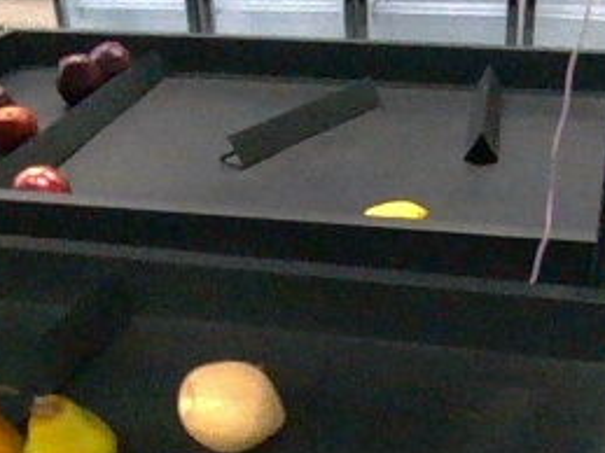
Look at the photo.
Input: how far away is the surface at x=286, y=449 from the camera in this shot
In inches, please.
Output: 31.3in
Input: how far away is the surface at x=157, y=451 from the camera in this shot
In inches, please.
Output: 31.7in
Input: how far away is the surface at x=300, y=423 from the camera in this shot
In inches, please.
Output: 32.6in
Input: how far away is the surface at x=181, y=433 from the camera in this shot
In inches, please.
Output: 32.6in
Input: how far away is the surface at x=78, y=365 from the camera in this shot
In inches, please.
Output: 36.8in
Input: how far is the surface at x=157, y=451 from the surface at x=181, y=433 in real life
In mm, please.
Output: 30mm
